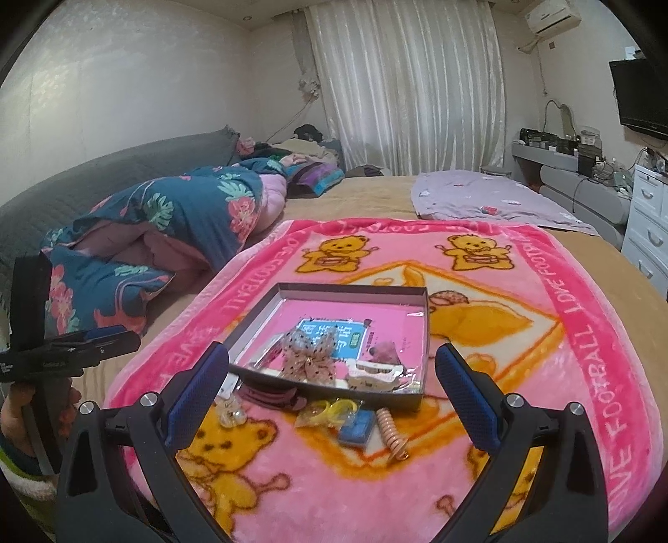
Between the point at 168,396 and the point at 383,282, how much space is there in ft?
1.629

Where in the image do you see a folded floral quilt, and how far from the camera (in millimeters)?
(167,233), 547 millimeters

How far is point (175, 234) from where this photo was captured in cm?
56.5

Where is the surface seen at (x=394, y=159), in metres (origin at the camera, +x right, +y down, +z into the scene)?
(0.693, -1.260, 2.542)

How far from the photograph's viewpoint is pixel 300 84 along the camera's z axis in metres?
2.318

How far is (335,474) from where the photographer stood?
21.1 centimetres

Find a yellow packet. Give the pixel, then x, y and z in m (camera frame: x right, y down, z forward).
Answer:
(329, 411), at (-0.002, 0.160, 0.269)

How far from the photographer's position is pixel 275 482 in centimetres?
20.5

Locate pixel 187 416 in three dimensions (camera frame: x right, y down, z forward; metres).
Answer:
(-0.051, 0.050, 0.069)

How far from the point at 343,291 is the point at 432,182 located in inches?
45.18

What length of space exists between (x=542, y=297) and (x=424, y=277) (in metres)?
0.267

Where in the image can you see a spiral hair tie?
(390, 432)

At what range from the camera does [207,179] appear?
0.672 m

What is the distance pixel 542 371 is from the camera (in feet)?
0.846

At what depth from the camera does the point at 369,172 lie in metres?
2.397

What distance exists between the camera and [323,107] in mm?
2444

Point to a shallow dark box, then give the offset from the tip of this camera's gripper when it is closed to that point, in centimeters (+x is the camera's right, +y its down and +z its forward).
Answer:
(250, 321), offset (-14.8, 4.9, 31.8)

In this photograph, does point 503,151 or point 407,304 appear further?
point 503,151

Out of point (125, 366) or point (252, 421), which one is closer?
point (252, 421)

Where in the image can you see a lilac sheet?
(480,200)

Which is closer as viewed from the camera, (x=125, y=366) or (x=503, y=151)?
(x=125, y=366)

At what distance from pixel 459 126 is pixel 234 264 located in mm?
2708

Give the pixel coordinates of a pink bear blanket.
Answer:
(584, 333)
